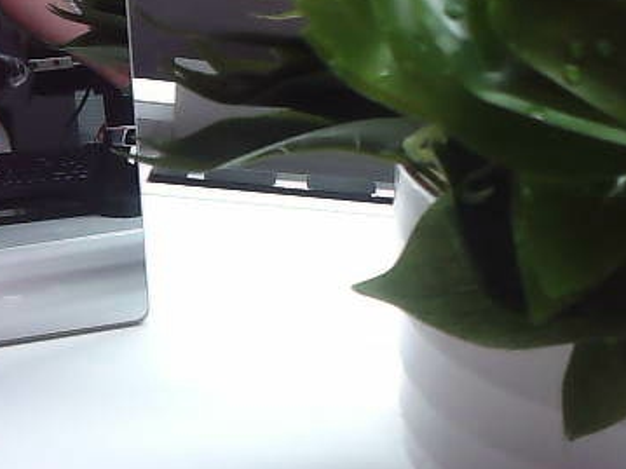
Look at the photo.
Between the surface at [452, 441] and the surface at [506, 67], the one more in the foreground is the surface at [506, 67].
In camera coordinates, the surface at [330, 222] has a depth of 498mm.
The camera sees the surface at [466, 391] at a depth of 253mm.
